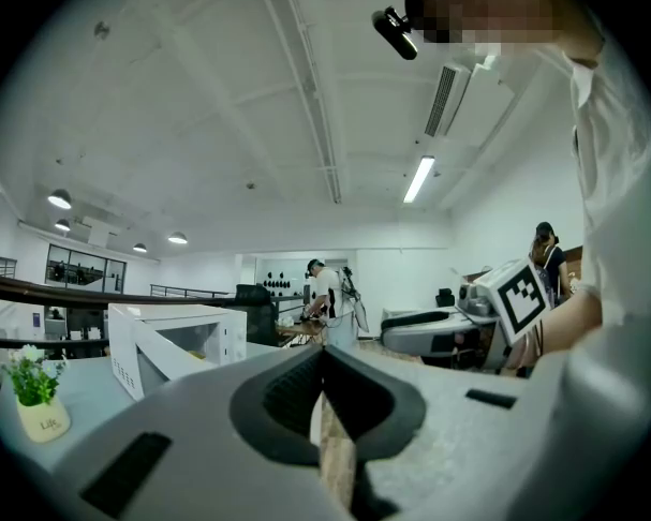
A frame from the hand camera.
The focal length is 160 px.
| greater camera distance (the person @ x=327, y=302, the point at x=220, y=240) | point at x=220, y=240 |
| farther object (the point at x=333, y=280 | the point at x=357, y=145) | point at x=357, y=145 |
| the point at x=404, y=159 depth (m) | 2.55 |
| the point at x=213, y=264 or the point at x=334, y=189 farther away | point at x=213, y=264 |
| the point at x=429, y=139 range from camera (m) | 1.79 |
